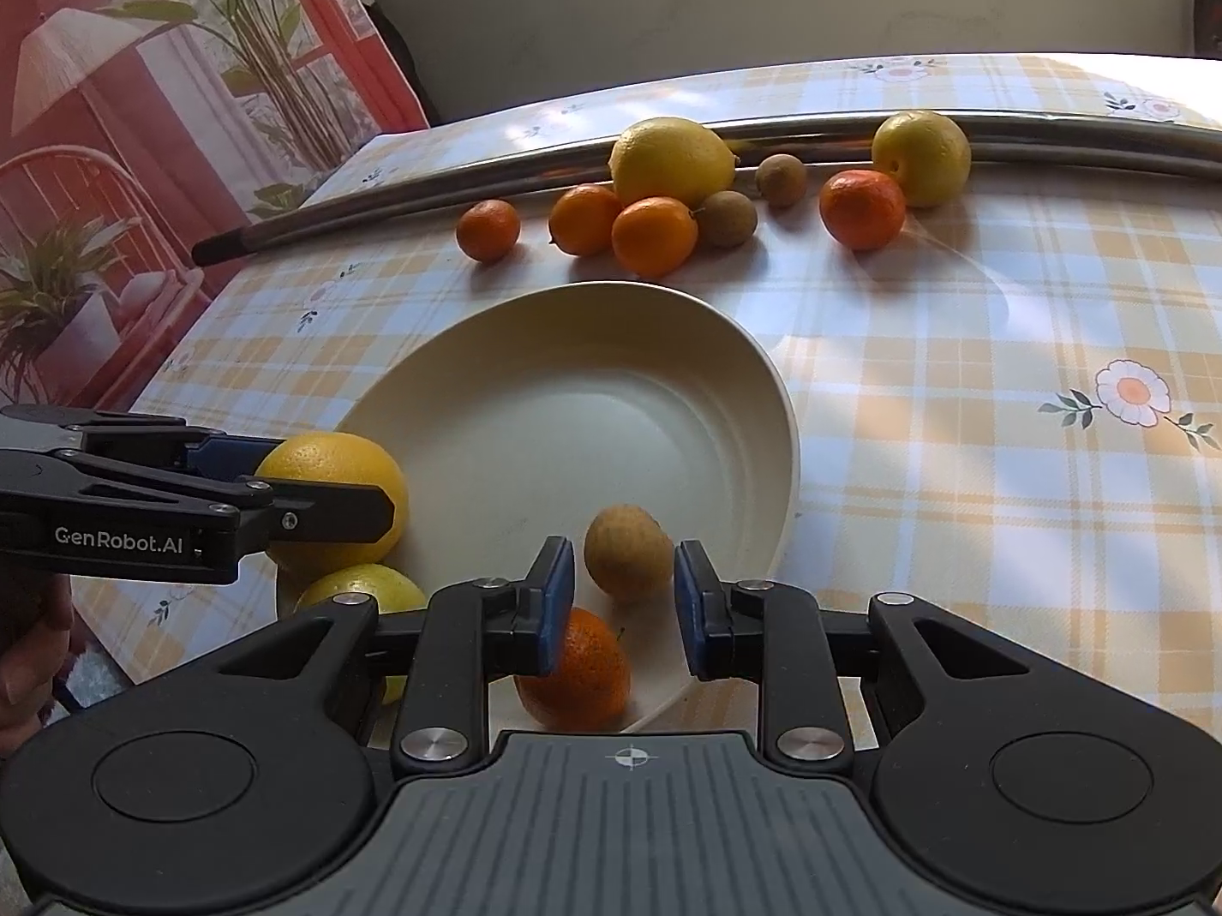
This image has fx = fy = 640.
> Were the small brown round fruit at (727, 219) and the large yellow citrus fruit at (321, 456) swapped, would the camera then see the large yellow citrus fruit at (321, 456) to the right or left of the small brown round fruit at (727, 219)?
right
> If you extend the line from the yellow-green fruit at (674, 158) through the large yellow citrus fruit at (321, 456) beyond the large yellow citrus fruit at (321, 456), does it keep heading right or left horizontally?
left
